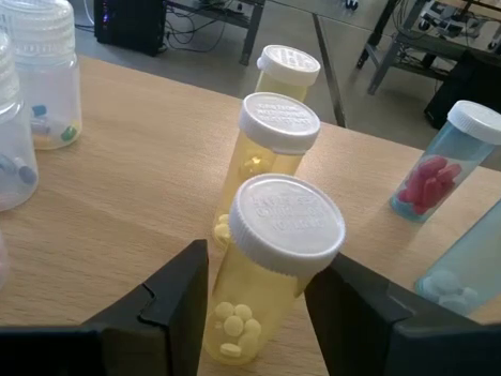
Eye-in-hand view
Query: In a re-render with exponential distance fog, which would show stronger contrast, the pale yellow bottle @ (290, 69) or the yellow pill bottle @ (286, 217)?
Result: the yellow pill bottle
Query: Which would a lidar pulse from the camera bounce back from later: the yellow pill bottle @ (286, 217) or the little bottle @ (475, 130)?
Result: the little bottle
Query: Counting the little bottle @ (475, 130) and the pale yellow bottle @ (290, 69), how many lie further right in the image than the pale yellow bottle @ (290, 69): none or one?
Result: one
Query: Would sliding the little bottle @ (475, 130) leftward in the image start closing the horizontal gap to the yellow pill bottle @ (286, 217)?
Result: yes
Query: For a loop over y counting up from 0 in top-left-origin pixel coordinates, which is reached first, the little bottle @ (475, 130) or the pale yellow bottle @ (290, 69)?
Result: the pale yellow bottle
